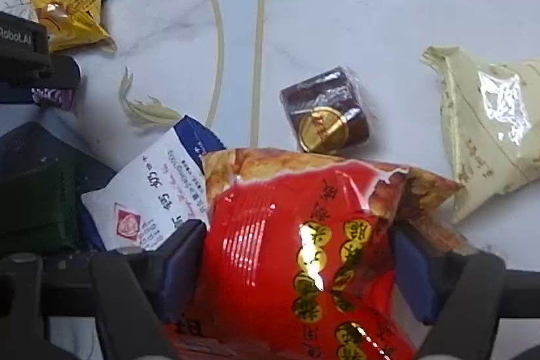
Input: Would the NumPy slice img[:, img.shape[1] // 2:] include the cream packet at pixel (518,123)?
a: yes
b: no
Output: a
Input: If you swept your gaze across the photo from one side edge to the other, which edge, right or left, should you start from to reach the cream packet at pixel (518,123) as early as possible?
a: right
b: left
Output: a
